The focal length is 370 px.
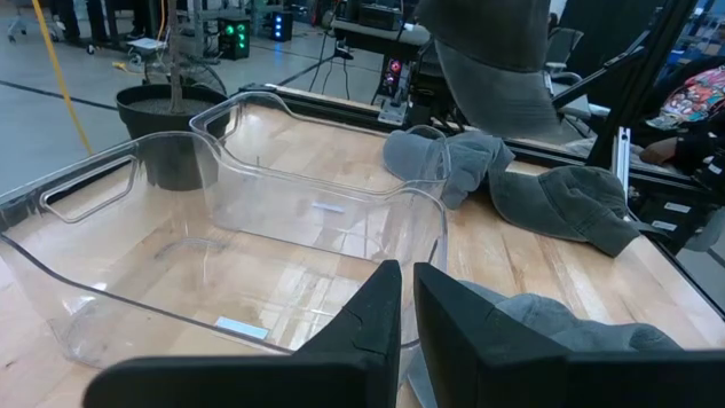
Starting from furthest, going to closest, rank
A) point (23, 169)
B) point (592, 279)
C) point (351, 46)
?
point (23, 169), point (351, 46), point (592, 279)

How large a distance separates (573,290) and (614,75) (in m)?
0.499

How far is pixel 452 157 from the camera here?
523mm

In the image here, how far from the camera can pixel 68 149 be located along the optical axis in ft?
6.736

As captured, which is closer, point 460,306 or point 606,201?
point 460,306

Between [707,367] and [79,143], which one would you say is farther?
[79,143]

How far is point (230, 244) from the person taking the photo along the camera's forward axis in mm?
367

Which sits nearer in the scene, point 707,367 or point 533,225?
point 707,367

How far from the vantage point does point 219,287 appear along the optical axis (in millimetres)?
317

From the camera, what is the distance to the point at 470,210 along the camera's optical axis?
1.667 feet

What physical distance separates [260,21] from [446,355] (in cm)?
510.4

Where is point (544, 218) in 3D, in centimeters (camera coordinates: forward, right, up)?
(49.1, 24.4, -1.9)

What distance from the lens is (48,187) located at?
0.381 m

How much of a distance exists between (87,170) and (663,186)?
0.976m

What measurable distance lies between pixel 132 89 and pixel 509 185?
1.593 ft

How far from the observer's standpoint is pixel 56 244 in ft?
1.065

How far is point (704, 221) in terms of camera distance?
0.786 metres

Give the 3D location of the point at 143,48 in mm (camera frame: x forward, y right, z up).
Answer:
(3459, -2035, 1444)

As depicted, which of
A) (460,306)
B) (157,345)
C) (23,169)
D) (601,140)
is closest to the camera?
(460,306)

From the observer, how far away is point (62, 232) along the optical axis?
34.0 centimetres

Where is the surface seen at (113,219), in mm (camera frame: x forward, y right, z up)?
(368, -246, -15)

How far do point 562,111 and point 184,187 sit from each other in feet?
2.490

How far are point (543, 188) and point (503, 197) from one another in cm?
5.5
